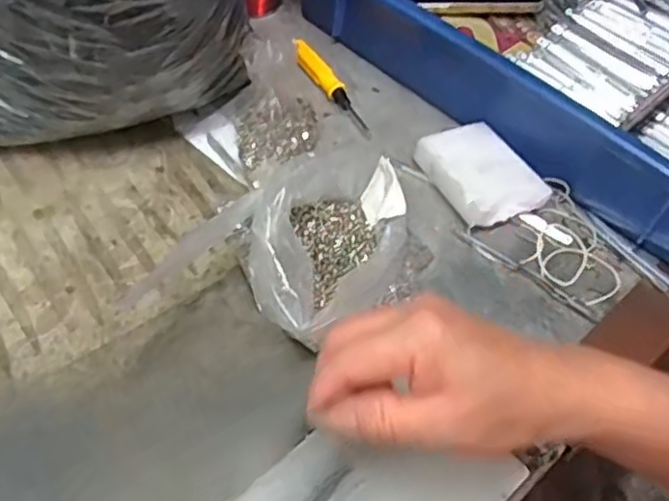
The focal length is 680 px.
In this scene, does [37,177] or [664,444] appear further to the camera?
[37,177]

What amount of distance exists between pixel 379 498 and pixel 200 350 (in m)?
0.130

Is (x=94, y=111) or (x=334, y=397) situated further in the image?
(x=94, y=111)

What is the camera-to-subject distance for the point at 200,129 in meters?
0.503

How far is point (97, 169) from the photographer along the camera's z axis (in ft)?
1.528

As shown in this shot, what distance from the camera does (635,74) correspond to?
20.21 inches

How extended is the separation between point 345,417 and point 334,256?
0.527 ft

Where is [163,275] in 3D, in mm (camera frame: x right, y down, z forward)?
(-106, 16, 423)

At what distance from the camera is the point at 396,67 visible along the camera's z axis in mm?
555

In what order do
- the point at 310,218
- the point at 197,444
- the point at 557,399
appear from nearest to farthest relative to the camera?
the point at 557,399
the point at 197,444
the point at 310,218

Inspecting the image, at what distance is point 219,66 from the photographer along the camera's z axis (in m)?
0.467

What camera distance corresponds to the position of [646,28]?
21.36 inches

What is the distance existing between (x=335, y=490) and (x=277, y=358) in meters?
0.082

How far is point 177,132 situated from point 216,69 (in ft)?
0.195

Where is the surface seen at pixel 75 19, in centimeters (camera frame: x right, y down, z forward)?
(-13.8, -12.3, 36.2)

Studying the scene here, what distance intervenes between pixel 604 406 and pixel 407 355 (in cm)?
8.2

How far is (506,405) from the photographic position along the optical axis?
0.271 meters

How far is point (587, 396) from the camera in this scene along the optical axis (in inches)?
10.87

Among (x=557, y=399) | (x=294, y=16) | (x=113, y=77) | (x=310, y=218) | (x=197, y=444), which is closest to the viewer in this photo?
(x=557, y=399)

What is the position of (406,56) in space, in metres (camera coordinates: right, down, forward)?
(0.057, -0.153, 0.539)

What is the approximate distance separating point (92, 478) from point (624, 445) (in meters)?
0.251

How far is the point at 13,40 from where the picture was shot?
1.228ft

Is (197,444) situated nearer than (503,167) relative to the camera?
Yes
